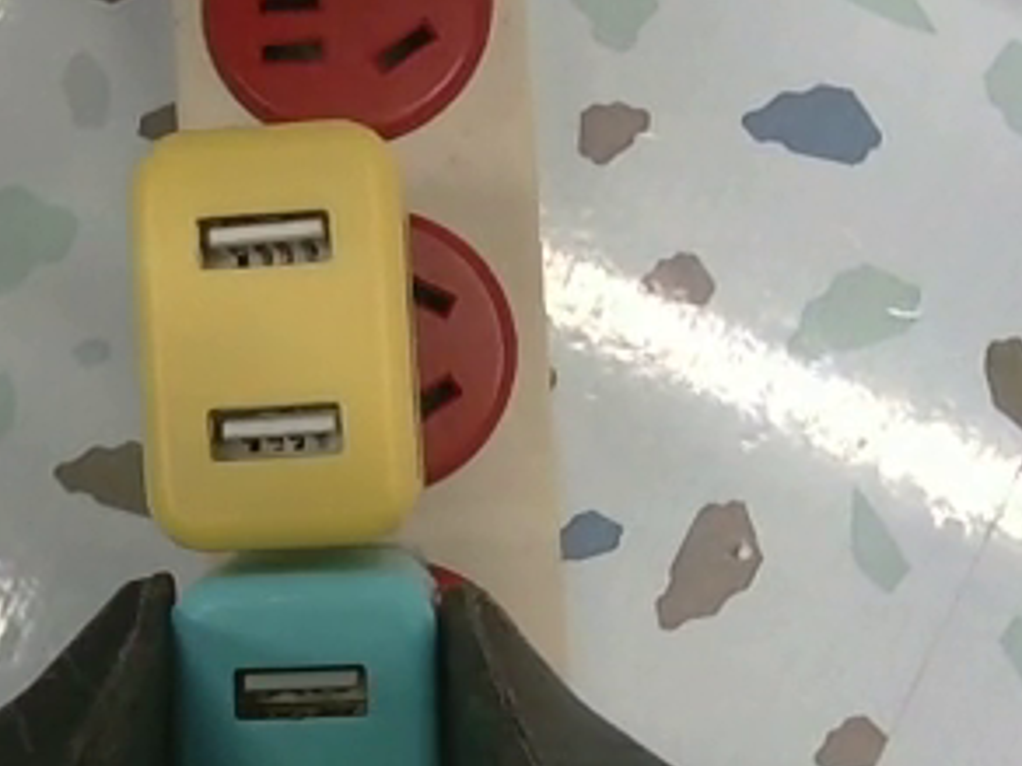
[request] If detections are sorted by top-left-origin y in descending order, which comes first, the yellow adapter or the power strip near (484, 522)?
[A] the yellow adapter
[B] the power strip
[reply] B
[request] If every pixel's x is replaced by image width minus x, does the yellow adapter then sit to the left or right of the power strip?
[A] left
[B] right
[reply] B
[request] A vertical line starts at the photo's centre and slides sideways. To cross the teal plug before reaching a side edge, which way should it slide, left or right?
[A] left
[B] right
[reply] A
[request] Which half of the photo, left or right, would you crop off to get rid of the yellow adapter?
[A] left
[B] right
[reply] A
[request] Sweeping the power strip closer to the teal plug: fingers go on which side of the power strip, left or right, in the camera view?
[A] right
[B] left
[reply] A
[request] If the photo were rotated 90 degrees clockwise, which would be further left: the teal plug or the yellow adapter?
[A] the teal plug
[B] the yellow adapter
[reply] A
